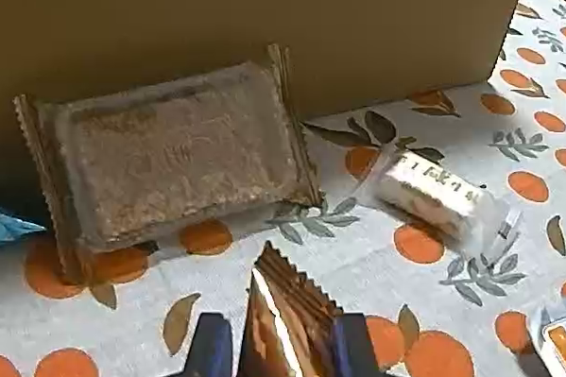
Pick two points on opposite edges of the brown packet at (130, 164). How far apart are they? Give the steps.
Actual size: about 9.4 cm
Endpoints: (43, 190), (293, 118)
Size in the image = sqrt((293 - 43)^2 + (190 - 118)^2) = 260 px
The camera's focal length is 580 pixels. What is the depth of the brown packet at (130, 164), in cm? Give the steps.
Depth = focal length * actual size / size in the image = 580 * 9.4 / 260 = 21.0 cm
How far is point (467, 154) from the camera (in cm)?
26.6
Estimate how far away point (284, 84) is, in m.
0.224
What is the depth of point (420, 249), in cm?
21.7
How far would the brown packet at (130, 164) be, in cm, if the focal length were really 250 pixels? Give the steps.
Depth = focal length * actual size / size in the image = 250 * 9.4 / 260 = 9.0 cm
